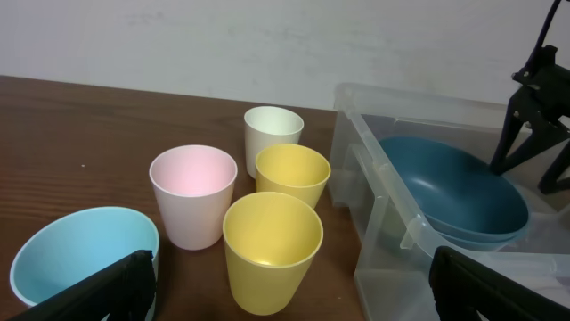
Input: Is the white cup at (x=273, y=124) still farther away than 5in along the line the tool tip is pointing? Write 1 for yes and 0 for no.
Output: 1
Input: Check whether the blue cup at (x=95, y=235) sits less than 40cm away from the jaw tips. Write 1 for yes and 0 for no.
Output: 1
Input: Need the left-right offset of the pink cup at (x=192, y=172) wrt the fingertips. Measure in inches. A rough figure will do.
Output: left: 4in
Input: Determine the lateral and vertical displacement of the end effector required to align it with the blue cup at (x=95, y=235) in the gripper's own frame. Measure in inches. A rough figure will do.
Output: left: 5in / down: 3in
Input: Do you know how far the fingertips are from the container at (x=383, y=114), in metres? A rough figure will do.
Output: 0.33m
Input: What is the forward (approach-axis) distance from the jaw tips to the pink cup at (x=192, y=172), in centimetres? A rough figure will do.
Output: 19cm
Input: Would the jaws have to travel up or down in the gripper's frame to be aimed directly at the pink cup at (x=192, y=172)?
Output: down
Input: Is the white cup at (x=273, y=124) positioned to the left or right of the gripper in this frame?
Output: left
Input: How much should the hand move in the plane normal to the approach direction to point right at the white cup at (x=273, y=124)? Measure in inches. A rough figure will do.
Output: left: 1in / down: 2in
